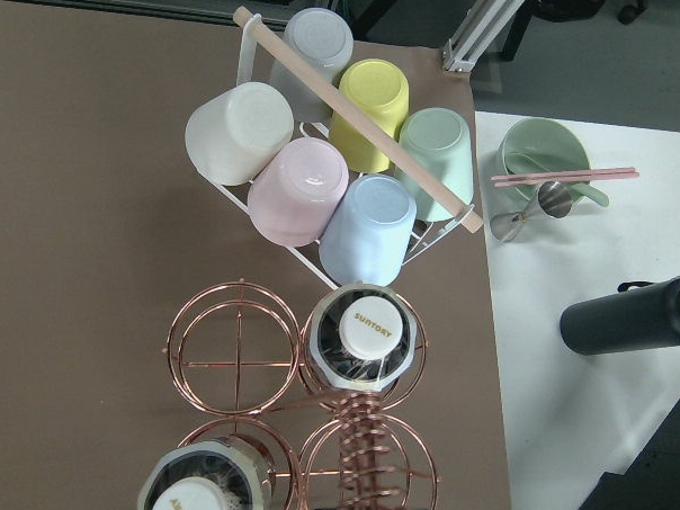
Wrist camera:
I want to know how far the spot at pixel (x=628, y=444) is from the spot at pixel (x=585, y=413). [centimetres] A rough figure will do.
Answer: 7 centimetres
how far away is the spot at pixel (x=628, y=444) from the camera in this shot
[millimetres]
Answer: 683 millimetres
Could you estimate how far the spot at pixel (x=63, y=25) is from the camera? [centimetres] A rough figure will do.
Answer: 55 centimetres
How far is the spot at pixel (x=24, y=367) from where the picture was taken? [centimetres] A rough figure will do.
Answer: 46 centimetres
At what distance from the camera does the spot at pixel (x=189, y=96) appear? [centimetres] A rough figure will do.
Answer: 56 centimetres
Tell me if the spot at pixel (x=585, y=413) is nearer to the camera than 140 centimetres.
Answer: yep
